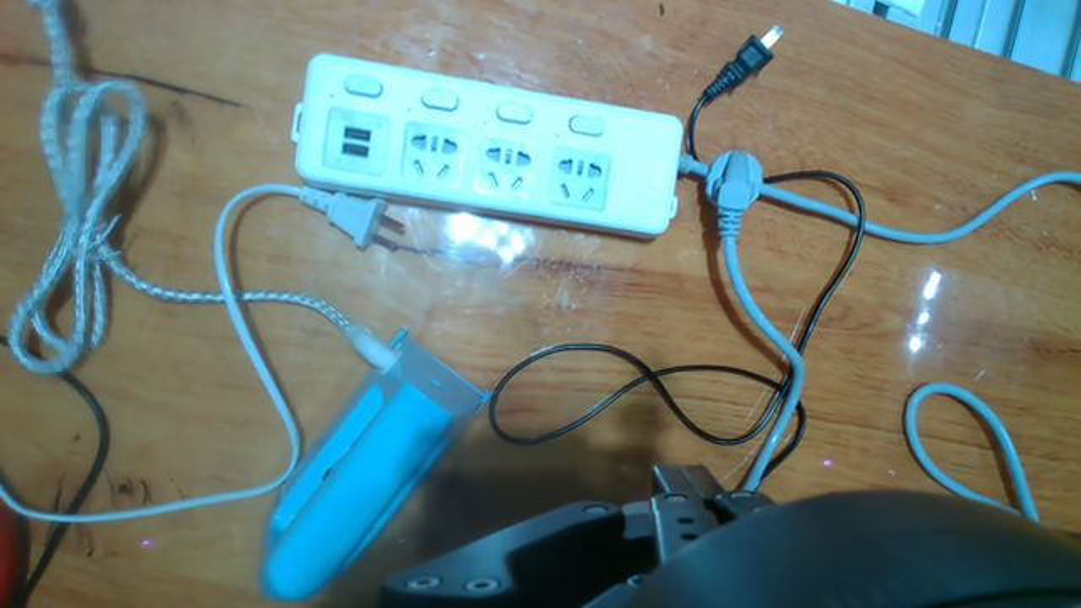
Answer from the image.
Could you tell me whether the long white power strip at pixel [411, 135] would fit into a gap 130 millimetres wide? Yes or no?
Yes
